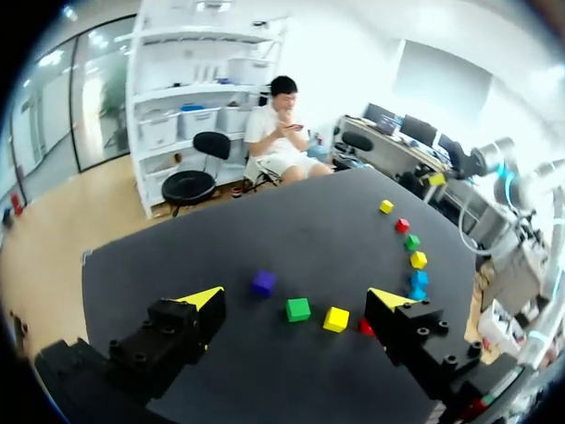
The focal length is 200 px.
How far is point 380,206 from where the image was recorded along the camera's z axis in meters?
0.61

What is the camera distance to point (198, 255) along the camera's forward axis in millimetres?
356

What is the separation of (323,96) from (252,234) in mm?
2496

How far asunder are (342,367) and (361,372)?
37 millimetres

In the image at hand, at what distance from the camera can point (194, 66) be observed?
1013 mm

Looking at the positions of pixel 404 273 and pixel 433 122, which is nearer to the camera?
pixel 404 273

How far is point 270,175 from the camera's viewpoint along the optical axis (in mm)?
1378

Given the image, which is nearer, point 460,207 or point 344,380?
point 344,380

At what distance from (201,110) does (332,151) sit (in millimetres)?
1847

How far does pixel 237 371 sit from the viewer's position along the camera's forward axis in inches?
7.96

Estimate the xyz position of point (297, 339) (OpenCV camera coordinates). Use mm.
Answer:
(21, 199, 258)

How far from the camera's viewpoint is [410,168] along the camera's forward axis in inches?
102.12

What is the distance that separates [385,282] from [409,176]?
2220mm

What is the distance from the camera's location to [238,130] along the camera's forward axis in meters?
1.49

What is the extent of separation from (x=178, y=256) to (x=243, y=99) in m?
1.91

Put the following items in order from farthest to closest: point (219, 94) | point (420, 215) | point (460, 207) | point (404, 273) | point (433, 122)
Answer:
point (433, 122) > point (460, 207) > point (219, 94) > point (420, 215) > point (404, 273)

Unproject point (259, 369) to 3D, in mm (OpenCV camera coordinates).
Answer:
(-37, 225, 210)

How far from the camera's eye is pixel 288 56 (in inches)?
63.75

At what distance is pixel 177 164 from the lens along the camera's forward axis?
4.250ft

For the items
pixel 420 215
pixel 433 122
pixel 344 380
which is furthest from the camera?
pixel 433 122

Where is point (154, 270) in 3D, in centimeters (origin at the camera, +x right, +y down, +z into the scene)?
(-24.8, 10.9, 30.3)

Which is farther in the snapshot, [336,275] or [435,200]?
[435,200]

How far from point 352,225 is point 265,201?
0.25 metres
